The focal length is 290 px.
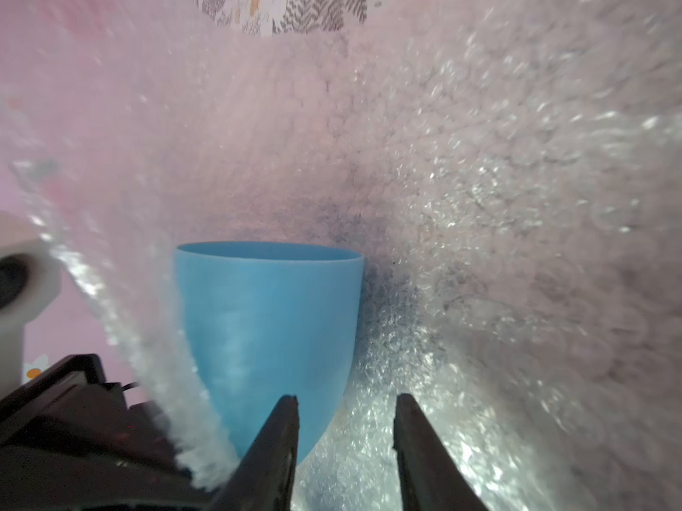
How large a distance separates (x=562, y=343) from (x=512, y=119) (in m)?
0.07

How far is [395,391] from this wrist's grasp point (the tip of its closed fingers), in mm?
50

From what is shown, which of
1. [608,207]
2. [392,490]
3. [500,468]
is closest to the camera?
[608,207]

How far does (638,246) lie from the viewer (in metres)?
0.08

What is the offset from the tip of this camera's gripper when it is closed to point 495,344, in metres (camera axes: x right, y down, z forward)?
(0.054, -0.019, 0.008)

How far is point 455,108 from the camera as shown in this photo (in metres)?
0.12

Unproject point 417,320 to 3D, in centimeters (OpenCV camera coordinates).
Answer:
(3.4, 2.7, 12.9)

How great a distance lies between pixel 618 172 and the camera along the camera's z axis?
0.260 feet

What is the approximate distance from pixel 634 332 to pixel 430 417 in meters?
0.08

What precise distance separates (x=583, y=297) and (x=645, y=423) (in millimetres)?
32

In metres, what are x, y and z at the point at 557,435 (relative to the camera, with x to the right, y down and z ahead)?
(0.068, 0.053, 0.090)

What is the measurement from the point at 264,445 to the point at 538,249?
0.10 metres

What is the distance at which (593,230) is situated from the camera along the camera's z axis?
3.28 inches

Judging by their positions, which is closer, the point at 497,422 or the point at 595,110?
the point at 595,110

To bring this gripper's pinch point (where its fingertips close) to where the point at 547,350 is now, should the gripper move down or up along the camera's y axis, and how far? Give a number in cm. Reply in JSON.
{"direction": "up", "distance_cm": 2.1}

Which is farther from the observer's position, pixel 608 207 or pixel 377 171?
pixel 377 171

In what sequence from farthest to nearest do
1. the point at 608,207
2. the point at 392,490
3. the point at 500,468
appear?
1. the point at 392,490
2. the point at 500,468
3. the point at 608,207

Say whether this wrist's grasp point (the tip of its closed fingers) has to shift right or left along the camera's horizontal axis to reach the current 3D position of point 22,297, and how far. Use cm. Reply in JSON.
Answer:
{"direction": "left", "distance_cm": 11.1}

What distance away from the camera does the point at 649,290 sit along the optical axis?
0.07 m

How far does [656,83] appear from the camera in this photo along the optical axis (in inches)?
2.90

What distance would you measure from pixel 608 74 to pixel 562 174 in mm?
27

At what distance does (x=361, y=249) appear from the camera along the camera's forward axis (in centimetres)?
15.7

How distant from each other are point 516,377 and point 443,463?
4.9 cm

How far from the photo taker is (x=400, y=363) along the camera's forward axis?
0.446ft

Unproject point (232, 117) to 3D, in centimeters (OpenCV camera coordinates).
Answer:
(-11.7, -13.9, 30.7)

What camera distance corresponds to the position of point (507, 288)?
0.332ft

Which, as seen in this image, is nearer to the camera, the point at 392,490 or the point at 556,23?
the point at 556,23
